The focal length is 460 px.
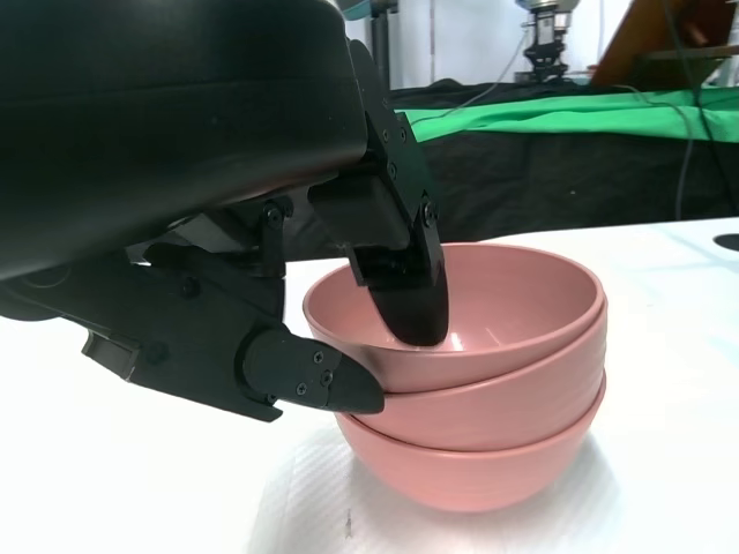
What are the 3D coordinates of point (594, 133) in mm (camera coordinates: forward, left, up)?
(678, -325, 215)

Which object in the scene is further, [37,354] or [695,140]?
[695,140]

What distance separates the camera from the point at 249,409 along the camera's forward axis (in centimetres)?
10.3

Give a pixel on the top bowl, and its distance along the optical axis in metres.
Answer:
(508, 313), 0.228 metres

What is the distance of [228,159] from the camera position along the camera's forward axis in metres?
0.067

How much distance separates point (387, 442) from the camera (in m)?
0.156

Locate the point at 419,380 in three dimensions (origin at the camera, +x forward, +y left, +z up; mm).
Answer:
(139, -13, -31)

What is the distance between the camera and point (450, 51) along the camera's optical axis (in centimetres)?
171.9

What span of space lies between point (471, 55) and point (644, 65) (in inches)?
36.92

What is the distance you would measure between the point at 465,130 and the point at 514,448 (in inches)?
24.60

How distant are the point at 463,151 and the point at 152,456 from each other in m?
0.613

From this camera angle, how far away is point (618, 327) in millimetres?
322

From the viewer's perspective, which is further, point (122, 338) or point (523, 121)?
point (523, 121)

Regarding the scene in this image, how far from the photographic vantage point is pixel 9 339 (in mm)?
368

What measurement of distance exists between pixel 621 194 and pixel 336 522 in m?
0.703

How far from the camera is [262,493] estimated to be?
0.686 feet

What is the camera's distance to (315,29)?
0.080m

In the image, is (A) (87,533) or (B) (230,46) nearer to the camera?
(B) (230,46)
